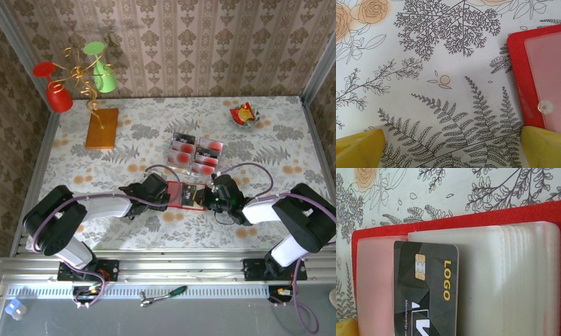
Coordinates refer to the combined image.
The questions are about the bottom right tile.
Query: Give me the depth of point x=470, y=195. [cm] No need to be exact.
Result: 10 centimetres from the camera.
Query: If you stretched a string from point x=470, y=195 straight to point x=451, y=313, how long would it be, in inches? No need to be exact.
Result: The distance is about 2 inches.
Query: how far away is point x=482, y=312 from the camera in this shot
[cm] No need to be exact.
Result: Roughly 8 centimetres.
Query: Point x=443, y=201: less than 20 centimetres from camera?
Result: Yes.
